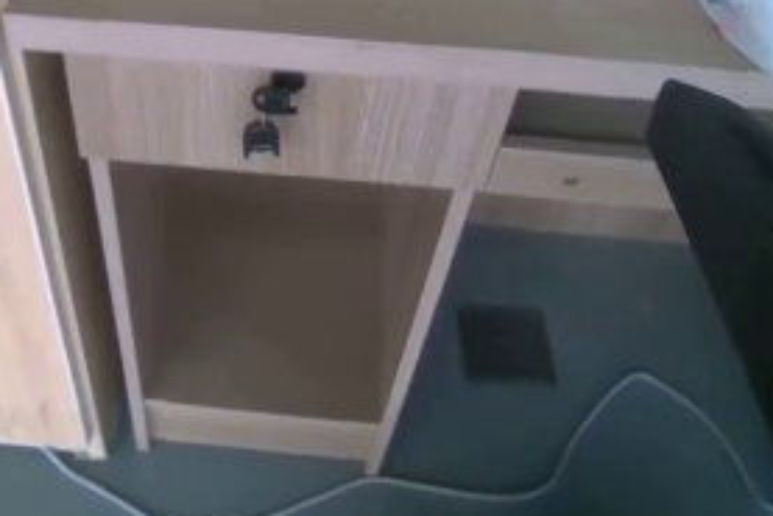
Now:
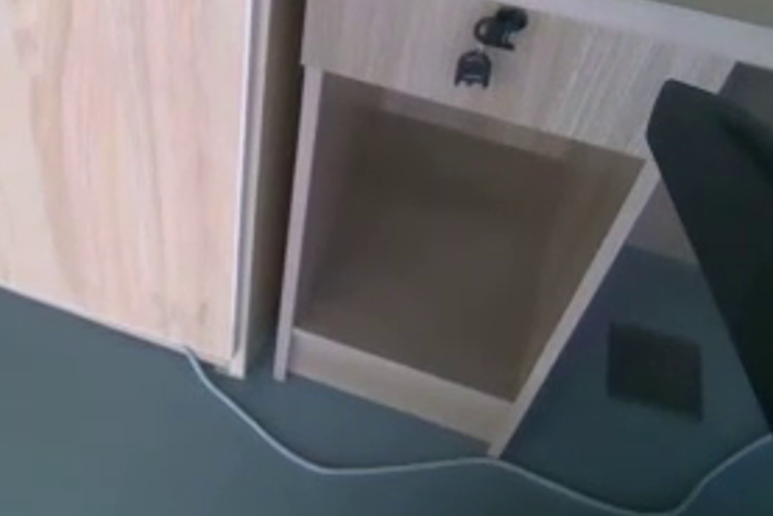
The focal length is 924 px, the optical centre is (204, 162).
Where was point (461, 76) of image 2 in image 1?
[251, 146]
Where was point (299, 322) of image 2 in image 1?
[150, 394]
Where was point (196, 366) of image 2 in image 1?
[54, 458]
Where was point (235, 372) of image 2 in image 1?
[96, 454]
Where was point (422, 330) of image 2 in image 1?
[275, 369]
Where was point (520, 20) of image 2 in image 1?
[297, 82]
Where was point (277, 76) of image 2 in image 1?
[59, 171]
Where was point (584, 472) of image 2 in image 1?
[459, 468]
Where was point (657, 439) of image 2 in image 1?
[519, 416]
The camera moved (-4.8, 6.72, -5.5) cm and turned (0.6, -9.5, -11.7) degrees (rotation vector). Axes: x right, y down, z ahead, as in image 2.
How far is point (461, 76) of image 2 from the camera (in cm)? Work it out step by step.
In image 1: (251, 146)
Lens distortion: small
With the camera's turn undone = (251, 146) rotated by (-0.6, 9.5, 11.7) degrees = (408, 181)
Parallax in y = 181 − 76 = 105 px
Pixels from centre = 181 − 162 = 19 px
Depth = (focal length × move down − pixels from centre × move ahead) ÷ parallax = (924 × 6.72 − 19 × (-5.5)) ÷ 105 = (6209.28 − (-104.5)) ÷ 105 = 6313.78 ÷ 105 = 60.1 cm
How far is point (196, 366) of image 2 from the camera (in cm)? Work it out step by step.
In image 1: (54, 458)
Lens distortion: small
With the camera's turn undone = (54, 458) rotated by (-0.6, 9.5, 11.7) degrees = (150, 443)
Parallax in y = 443 − 366 = 77 px
Pixels from centre = 443 − 162 = 281 px
Depth = (focal length × move down − pixels from centre × move ahead) ÷ parallax = (924 × 6.72 − 281 × (-5.5)) ÷ 77 = (6209.28 − (-1545.5)) ÷ 77 = 7754.78 ÷ 77 = 100.7 cm
